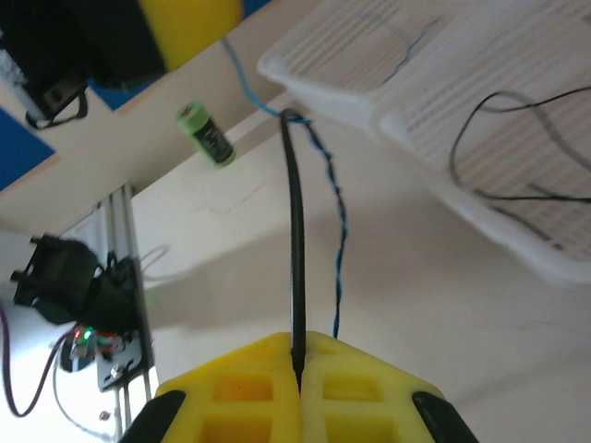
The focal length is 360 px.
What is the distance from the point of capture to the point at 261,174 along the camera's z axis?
1.851 feet

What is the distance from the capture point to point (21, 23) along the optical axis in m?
0.15

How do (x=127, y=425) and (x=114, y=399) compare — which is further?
(x=114, y=399)

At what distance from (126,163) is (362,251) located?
0.52 m

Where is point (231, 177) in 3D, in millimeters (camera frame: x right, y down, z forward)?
(-102, -72, 594)

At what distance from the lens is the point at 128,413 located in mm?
415

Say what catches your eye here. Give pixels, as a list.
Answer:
- black cable (295, 231)

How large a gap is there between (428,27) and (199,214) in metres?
0.49

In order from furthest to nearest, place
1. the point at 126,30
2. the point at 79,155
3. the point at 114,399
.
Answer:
1. the point at 79,155
2. the point at 114,399
3. the point at 126,30

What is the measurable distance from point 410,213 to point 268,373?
0.37 meters

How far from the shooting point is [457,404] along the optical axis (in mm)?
288

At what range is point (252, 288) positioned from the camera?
1.455 ft

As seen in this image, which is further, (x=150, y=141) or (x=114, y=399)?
(x=150, y=141)

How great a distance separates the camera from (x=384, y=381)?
68 millimetres

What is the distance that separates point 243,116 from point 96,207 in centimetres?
34.8

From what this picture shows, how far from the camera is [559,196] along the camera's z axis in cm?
34.4

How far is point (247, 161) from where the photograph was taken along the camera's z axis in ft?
1.97

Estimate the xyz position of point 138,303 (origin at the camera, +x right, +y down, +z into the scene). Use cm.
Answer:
(-21.9, 11.5, 50.8)
